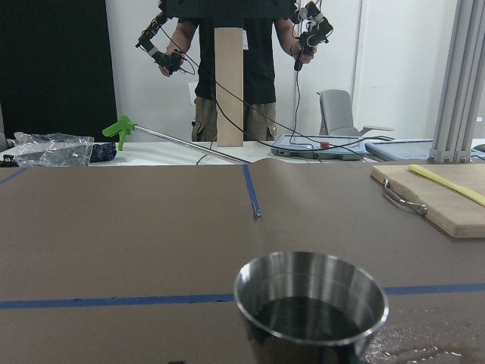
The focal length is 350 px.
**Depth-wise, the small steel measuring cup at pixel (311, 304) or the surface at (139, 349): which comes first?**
small steel measuring cup at pixel (311, 304)

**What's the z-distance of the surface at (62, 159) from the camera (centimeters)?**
90.7

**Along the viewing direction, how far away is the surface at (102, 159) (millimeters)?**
1062

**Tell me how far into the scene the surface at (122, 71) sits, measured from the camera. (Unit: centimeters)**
233.3

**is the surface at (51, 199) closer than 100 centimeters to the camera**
yes

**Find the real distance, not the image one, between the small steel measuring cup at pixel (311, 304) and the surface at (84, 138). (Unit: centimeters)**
97.9

